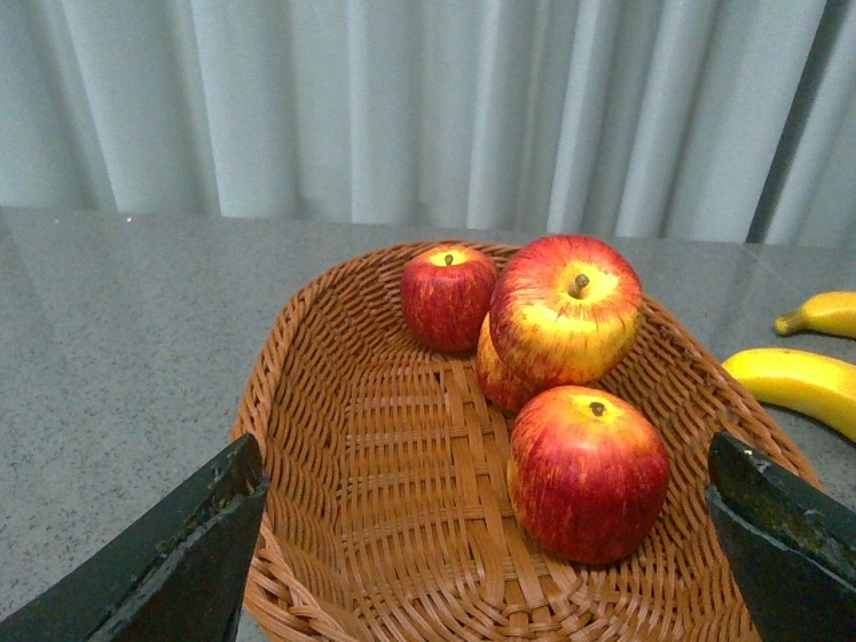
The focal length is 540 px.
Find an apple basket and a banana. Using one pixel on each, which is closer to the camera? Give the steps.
Apple basket: at (391, 538), depth ≈ 24.5 cm
Banana: at (812, 384), depth ≈ 34.1 cm
Compare the depths: 24.5 < 34.1
Answer: apple basket
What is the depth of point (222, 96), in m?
0.585
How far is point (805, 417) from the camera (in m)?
0.353
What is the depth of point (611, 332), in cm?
23.3
